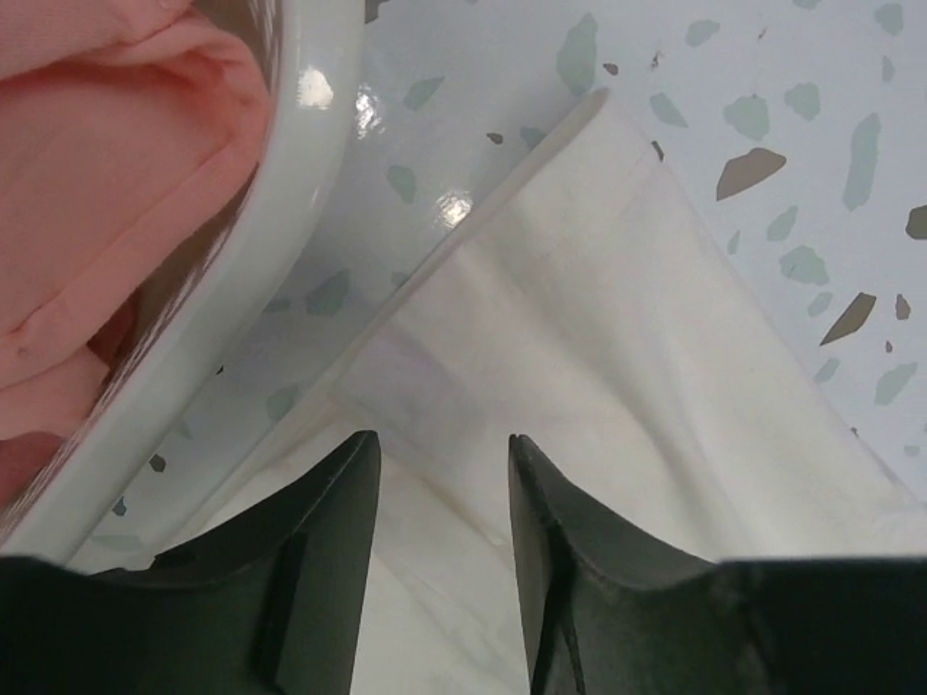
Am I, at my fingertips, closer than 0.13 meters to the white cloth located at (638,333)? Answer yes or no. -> yes
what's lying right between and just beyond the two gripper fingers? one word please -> cloth
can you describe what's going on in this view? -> a gripper with two black fingers is hovering over a pale, wrinkled piece of fabric on a white speckled surface. on the left there's a glossy white curved rim with pinkish-orange fabric bunched up behind it.
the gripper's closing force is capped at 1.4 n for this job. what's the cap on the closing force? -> 1.4 n
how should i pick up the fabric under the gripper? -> pinch a fold or edge gently between the fingers and lift slowly so it doesn't slip.
